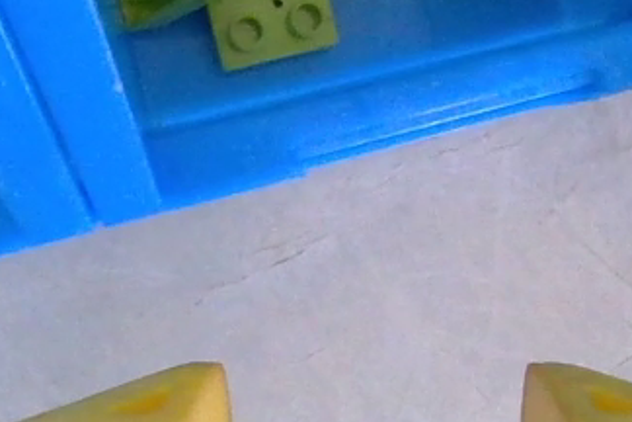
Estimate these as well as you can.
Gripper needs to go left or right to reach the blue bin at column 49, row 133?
Left, no doubt.
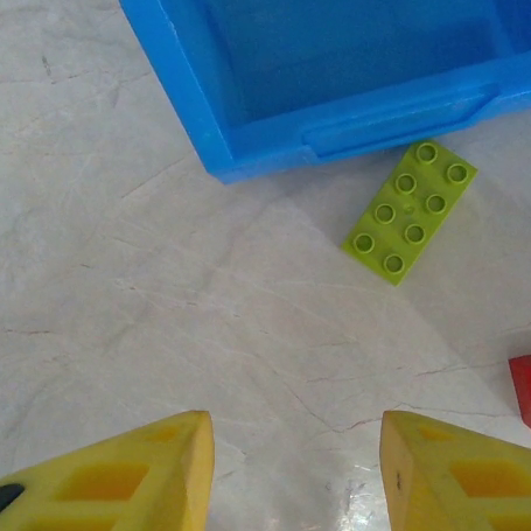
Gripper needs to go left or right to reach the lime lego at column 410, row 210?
Right, no doubt.
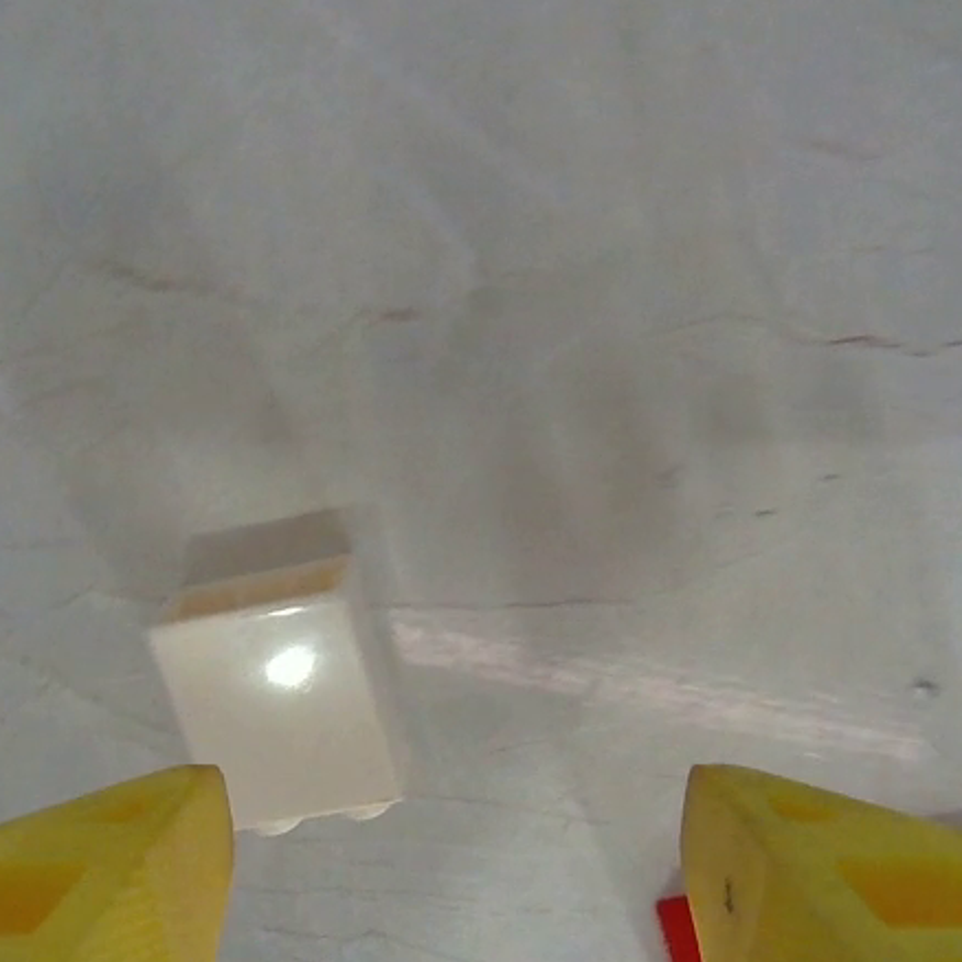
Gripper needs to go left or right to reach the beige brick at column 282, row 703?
Left, no doubt.
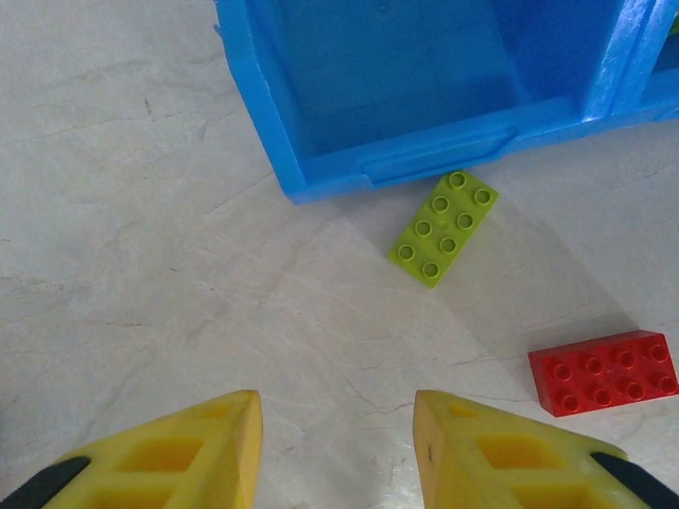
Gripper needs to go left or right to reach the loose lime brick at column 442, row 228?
Right, no doubt.
